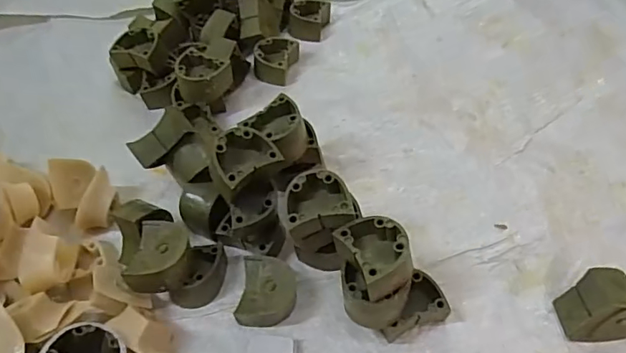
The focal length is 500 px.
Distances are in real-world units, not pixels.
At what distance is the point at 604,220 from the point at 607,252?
0.028 metres

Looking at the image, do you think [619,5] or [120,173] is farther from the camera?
[619,5]

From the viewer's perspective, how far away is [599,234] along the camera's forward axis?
377 millimetres

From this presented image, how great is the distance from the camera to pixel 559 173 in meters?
0.410

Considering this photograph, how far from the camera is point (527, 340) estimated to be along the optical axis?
33.6 centimetres

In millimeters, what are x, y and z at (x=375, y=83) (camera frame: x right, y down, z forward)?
(62, -91, 487)

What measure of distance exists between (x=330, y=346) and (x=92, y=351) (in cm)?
15.3

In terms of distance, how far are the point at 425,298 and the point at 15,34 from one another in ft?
1.740

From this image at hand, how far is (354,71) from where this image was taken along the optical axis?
49.7 cm

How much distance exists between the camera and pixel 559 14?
0.514 metres

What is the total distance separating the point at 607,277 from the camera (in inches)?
12.32

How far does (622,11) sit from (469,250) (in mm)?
328

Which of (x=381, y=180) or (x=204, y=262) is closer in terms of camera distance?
(x=204, y=262)

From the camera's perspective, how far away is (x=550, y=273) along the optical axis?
35.8 cm

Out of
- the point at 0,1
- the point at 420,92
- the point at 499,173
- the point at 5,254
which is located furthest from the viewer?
the point at 0,1

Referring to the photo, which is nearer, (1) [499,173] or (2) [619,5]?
(1) [499,173]

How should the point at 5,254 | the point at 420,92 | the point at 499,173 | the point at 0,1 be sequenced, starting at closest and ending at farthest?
the point at 5,254, the point at 499,173, the point at 420,92, the point at 0,1

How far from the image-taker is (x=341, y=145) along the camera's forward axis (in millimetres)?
449

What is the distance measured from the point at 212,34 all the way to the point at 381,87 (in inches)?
6.98

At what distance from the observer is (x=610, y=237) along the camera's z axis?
1.233 ft

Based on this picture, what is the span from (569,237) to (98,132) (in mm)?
418

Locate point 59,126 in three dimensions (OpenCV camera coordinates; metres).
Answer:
(-0.242, -0.047, 0.473)

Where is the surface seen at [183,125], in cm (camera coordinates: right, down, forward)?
(-9.9, -3.9, 38.0)
